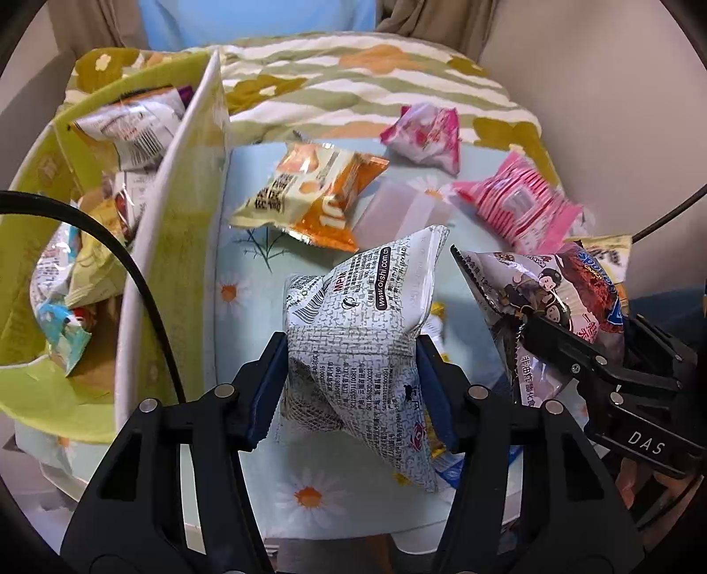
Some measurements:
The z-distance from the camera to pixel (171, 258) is 0.117 meters.
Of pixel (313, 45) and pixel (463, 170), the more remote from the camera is pixel (313, 45).
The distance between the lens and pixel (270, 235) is 0.227 meters.
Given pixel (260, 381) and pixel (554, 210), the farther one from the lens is pixel (554, 210).
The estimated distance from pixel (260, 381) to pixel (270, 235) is 0.167 meters.
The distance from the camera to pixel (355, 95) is 0.590 meters.
